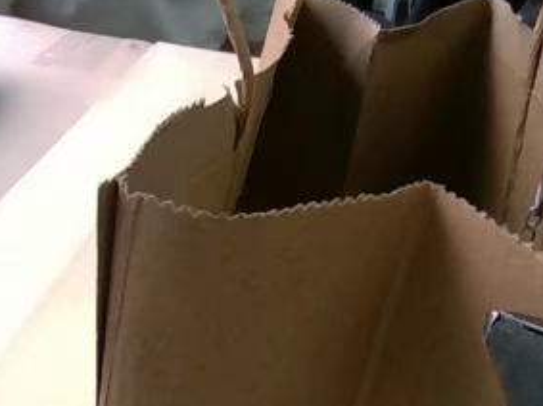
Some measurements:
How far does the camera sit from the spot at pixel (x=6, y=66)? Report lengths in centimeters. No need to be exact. ~63 cm
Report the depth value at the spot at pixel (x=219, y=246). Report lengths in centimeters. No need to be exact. ~11 cm
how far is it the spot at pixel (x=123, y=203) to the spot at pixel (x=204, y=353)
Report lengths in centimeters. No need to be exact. ~3 cm
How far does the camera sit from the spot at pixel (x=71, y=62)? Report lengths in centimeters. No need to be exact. ~67 cm
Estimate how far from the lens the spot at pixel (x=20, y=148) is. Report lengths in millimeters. ~484 mm
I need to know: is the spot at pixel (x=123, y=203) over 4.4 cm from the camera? Yes
